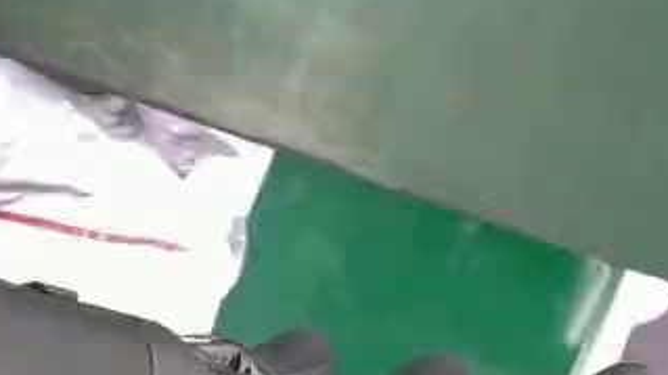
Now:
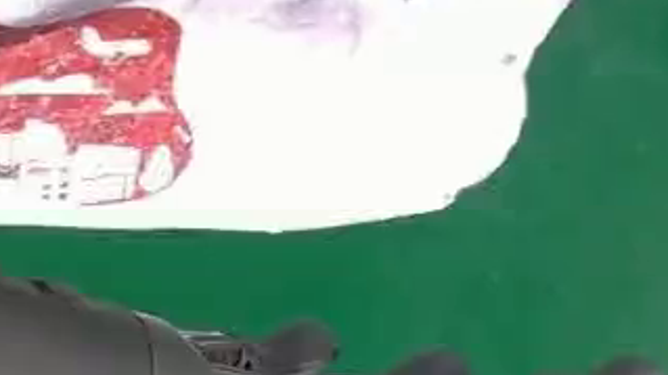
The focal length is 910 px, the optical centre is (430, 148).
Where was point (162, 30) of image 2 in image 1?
out of view
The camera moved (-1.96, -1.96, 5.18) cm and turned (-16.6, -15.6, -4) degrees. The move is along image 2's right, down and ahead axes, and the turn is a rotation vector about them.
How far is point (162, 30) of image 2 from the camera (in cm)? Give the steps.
In image 1: out of view, so can't triangulate
Depth by eye ~ 25.9 cm
